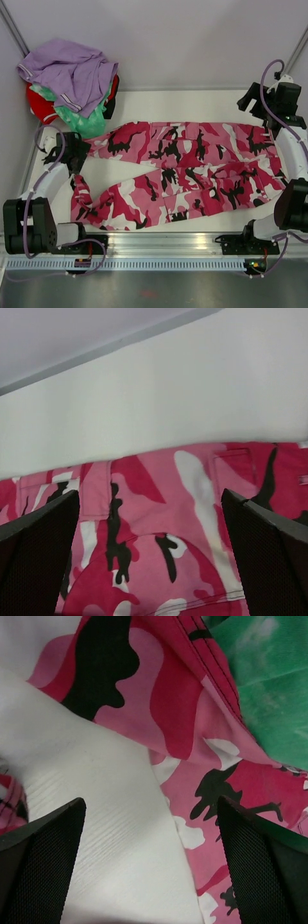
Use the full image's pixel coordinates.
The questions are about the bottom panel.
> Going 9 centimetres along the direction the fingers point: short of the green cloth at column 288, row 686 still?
No
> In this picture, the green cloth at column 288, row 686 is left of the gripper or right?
Right
